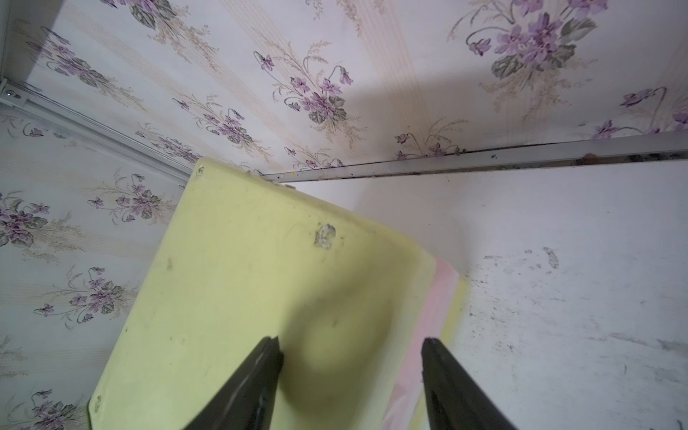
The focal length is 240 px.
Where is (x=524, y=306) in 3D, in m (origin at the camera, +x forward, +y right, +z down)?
(0.241, 0.178, 0.087)

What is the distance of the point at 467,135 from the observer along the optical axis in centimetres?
31.4

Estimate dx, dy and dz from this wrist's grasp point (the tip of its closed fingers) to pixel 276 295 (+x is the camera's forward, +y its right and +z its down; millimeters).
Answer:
(17, -33, -15)

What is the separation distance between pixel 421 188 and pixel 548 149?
0.147m

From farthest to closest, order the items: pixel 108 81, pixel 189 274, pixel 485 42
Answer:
pixel 108 81 → pixel 485 42 → pixel 189 274

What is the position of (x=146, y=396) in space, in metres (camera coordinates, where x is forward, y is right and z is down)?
(0.150, -0.124, 0.106)

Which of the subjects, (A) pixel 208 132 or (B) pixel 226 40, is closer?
(B) pixel 226 40

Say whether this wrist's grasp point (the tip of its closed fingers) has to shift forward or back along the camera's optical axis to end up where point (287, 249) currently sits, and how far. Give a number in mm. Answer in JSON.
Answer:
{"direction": "forward", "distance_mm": 20}

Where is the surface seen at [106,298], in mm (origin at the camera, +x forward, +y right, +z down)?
(553, -551, 182)

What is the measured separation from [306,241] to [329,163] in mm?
356

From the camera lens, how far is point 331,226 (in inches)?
4.09

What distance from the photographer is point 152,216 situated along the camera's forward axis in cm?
62.0

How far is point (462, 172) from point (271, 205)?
0.277m

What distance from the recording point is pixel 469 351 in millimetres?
252

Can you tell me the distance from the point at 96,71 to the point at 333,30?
1.265 ft

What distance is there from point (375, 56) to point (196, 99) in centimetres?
28.7

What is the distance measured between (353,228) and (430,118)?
0.841ft

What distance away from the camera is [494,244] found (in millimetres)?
270

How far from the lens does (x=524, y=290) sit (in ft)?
0.802

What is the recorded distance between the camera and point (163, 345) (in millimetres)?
153

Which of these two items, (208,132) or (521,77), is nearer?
(521,77)

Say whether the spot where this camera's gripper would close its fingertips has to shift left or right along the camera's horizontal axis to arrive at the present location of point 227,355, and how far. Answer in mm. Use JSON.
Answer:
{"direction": "left", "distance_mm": 60}

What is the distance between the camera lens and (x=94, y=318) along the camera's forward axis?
0.539 metres

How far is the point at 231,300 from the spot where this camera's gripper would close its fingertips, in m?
0.071

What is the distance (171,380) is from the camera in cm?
13.9

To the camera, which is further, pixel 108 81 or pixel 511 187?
pixel 108 81

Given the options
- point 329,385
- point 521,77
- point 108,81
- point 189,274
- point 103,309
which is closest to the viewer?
point 329,385
